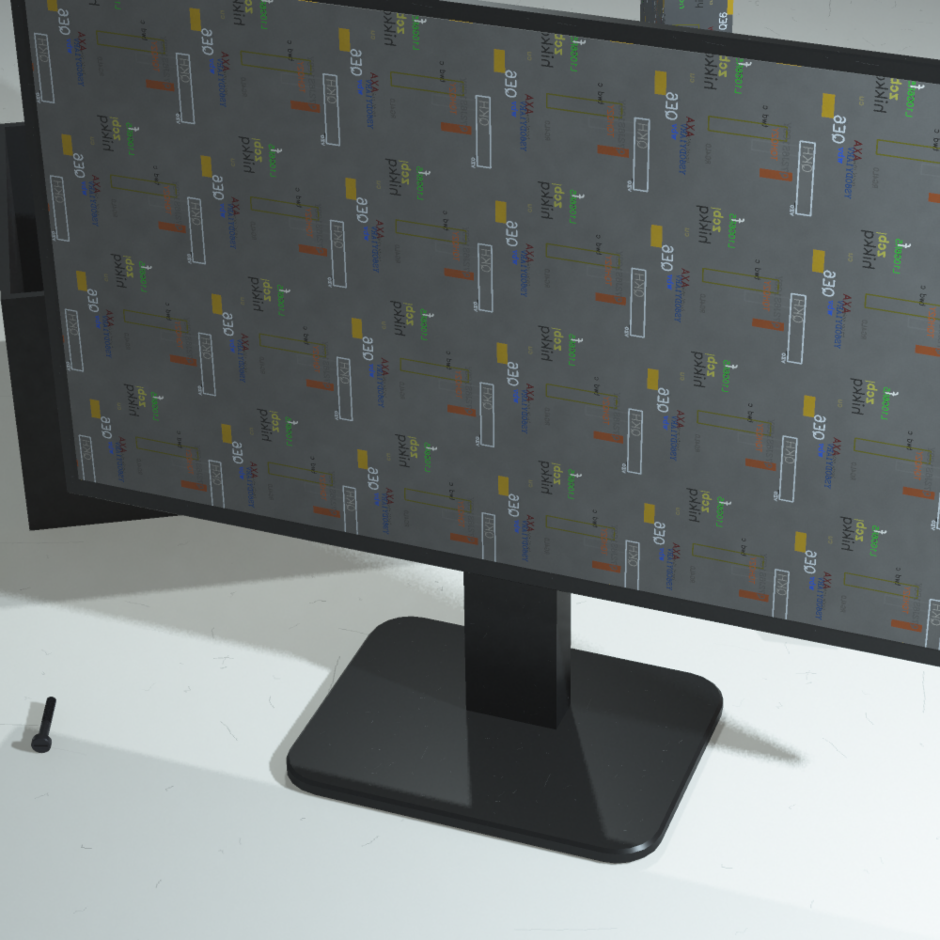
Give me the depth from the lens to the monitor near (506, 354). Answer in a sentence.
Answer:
From the viewpoint of this photo, the monitor near (506, 354) is 1.36 m away.
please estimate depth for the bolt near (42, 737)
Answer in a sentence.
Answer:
The distance between the lens and the bolt near (42, 737) is 1.49 m.
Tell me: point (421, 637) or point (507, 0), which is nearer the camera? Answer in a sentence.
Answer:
Depth-wise, of point (421, 637) and point (507, 0), the nearer is point (421, 637).
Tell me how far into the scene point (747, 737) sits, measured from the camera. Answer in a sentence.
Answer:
The depth of point (747, 737) is 1.50 m.
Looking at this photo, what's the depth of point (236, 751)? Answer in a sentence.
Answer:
The distance between the camera and point (236, 751) comes out to 1.49 m.
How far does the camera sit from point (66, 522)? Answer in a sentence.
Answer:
In this image, the depth of point (66, 522) is roughly 1.69 m.
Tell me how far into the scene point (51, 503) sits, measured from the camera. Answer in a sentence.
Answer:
The camera sees point (51, 503) at a depth of 1.68 m.
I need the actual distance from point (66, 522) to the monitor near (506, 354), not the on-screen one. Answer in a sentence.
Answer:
From point (66, 522) to the monitor near (506, 354) it is 0.45 m.
